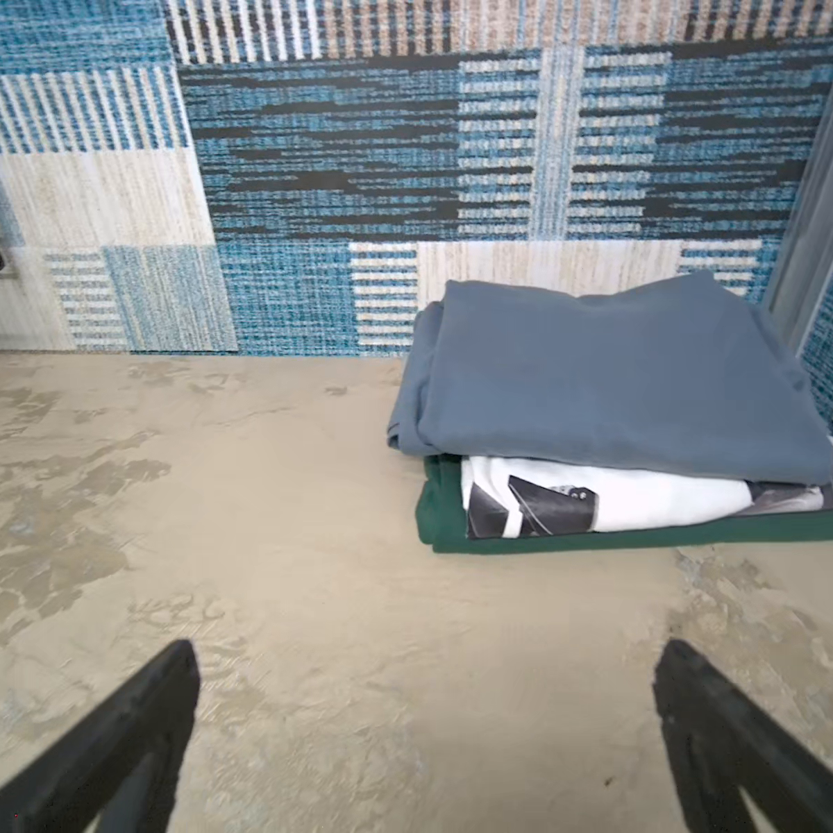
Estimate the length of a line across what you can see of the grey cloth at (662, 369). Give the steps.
Actual size ≈ 24.0 cm
Edge pixels: (411, 351), (809, 381)
Apparent size = sqrt((809 - 411)^2 + (381 - 351)^2) = 399 px
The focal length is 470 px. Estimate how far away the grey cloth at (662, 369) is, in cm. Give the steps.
Distance = focal length * actual size / apparent size = 470 * 24.0 / 399 = 28.3 cm
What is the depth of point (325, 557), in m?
0.28
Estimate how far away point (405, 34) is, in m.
0.39
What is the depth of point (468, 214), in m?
0.45
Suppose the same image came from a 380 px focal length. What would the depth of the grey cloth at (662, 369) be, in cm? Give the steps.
Distance = focal length * actual size / apparent size = 380 * 24.0 / 399 = 22.9 cm
